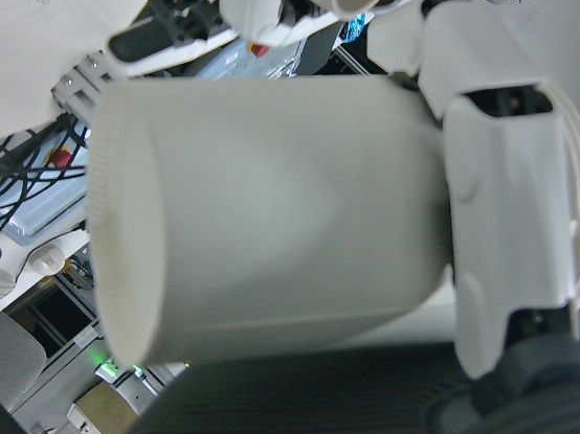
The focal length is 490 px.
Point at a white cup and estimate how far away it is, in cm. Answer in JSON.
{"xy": [268, 215], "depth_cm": 8.8}
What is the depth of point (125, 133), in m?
0.099
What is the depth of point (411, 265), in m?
0.095
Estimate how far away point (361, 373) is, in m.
0.098
